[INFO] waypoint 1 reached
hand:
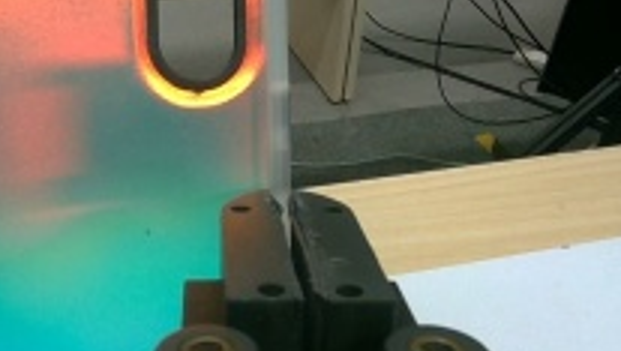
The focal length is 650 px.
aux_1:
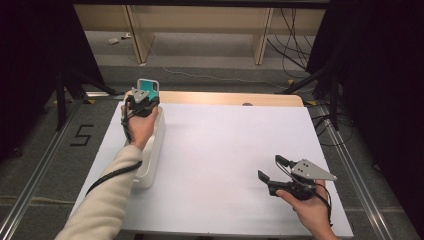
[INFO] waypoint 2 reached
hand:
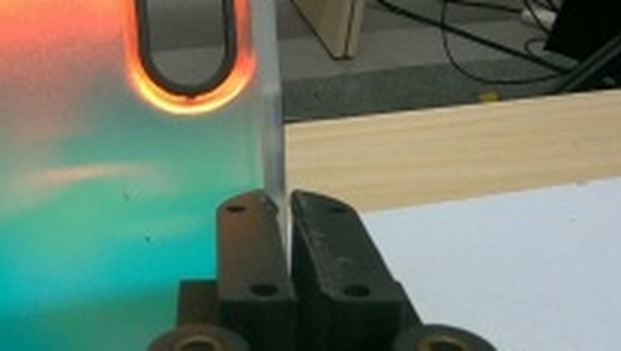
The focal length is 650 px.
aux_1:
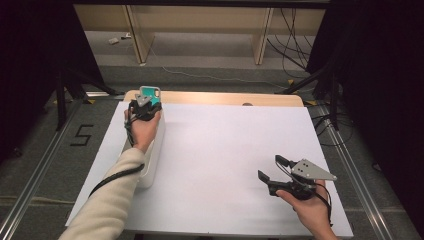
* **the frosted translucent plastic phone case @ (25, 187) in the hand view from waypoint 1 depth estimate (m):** 0.125
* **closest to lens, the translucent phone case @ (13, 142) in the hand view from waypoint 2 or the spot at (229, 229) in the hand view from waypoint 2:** spot at (229, 229) in the hand view from waypoint 2
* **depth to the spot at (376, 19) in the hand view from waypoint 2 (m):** 1.862
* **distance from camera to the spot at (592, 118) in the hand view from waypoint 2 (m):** 0.417
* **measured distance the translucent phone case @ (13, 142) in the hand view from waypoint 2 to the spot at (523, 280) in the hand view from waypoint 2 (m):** 0.208
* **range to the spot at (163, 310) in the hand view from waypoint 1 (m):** 0.136
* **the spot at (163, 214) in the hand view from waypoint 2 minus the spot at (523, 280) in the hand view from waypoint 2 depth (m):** -0.131
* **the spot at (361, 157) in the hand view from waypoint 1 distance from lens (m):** 1.521
